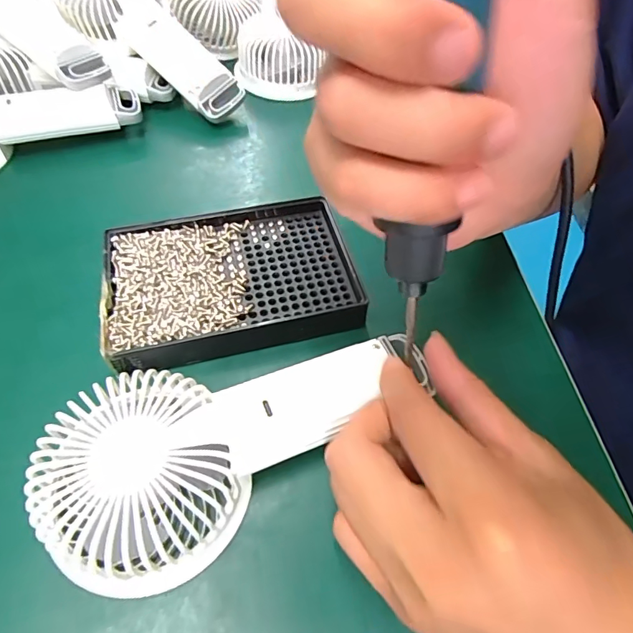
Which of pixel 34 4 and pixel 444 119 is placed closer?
pixel 444 119

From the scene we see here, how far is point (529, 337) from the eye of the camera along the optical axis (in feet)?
0.839

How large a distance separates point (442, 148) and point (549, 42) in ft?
0.142

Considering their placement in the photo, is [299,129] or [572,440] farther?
[299,129]

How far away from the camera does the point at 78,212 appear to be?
0.304 meters

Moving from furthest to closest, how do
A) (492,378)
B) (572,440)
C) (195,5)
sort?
1. (195,5)
2. (492,378)
3. (572,440)

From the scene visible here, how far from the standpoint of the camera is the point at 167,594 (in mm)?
187

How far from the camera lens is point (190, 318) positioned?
240mm

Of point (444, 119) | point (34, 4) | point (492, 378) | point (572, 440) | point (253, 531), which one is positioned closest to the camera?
point (444, 119)

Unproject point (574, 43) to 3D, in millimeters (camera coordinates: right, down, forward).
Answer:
(70, -74, 121)

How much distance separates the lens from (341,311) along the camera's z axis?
24.2 cm

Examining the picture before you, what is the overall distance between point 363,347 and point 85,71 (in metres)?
0.290

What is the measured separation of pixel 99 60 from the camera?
335 mm

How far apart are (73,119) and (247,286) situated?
0.197m

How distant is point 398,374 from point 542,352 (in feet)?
0.376

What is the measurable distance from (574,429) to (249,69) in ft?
1.202

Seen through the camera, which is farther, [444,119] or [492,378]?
[492,378]

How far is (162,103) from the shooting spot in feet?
1.198

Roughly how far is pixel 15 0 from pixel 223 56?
0.160 meters

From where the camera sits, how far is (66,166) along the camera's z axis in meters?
0.331

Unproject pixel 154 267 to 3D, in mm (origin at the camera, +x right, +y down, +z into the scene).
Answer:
(-92, -28, 255)

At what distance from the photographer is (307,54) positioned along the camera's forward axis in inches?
14.49

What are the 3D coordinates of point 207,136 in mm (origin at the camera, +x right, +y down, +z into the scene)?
(-89, -147, 366)
